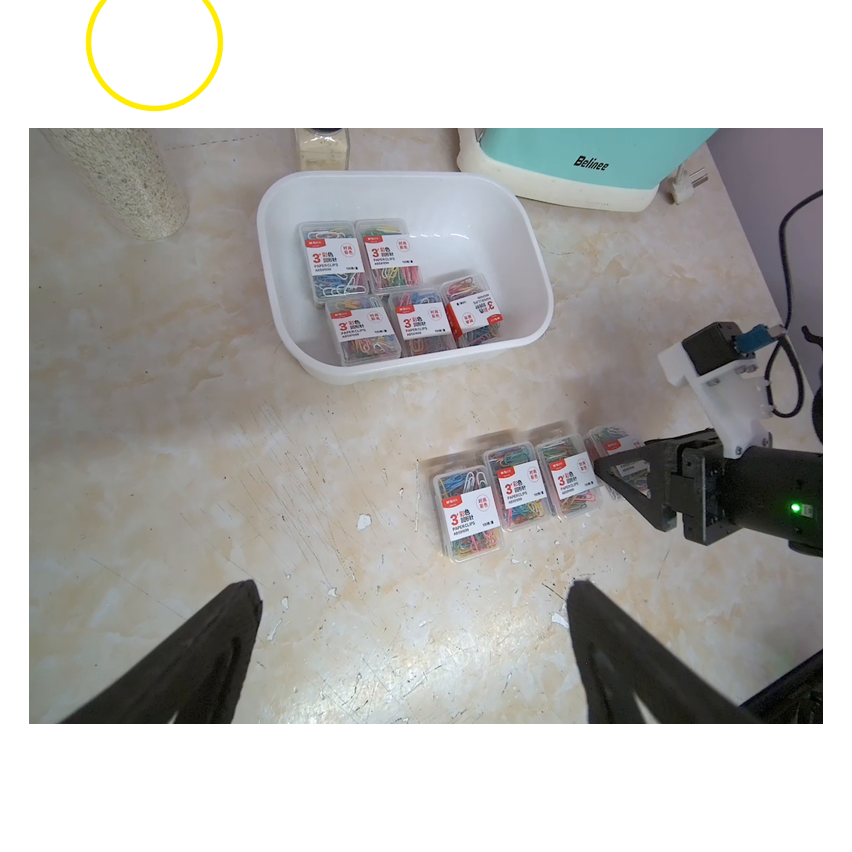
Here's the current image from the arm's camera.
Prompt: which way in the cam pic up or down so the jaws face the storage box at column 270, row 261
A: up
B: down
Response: A

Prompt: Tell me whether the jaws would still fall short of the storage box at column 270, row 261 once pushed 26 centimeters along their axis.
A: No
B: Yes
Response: A

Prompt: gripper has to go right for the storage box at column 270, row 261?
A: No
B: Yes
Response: A

